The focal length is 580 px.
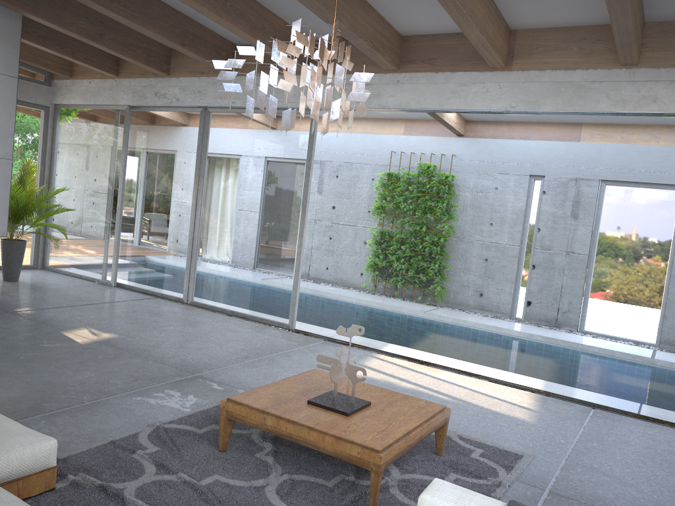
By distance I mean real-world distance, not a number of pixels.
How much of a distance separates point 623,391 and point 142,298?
6218mm

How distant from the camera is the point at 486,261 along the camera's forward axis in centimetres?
1023

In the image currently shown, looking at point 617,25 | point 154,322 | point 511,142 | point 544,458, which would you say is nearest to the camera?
point 544,458

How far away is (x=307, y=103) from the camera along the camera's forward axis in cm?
265

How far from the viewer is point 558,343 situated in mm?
8693

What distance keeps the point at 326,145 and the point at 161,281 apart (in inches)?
192

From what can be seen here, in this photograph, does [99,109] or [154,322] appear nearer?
[154,322]

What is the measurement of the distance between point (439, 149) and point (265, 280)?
475 centimetres

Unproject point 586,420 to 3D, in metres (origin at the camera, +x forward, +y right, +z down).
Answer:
(5.12, 2.18, 1.46)

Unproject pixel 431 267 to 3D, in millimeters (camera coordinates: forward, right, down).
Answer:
(10457, 1680, 265)

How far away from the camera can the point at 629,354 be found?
26.9ft

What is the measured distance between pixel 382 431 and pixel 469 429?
1470 mm

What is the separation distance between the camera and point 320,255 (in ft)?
39.4

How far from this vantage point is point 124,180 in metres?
8.80

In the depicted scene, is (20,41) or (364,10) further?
(20,41)

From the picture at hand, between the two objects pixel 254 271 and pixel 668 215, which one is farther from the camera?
pixel 668 215

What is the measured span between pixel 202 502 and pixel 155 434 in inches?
35.4

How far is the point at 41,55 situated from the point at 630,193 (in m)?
9.26

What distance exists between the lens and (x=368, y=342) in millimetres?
7126

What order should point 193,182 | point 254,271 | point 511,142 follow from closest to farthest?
point 254,271, point 193,182, point 511,142

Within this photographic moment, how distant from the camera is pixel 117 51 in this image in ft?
24.2

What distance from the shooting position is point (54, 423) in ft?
12.4

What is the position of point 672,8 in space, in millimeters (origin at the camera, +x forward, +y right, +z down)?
(4832, 2770, -2024)
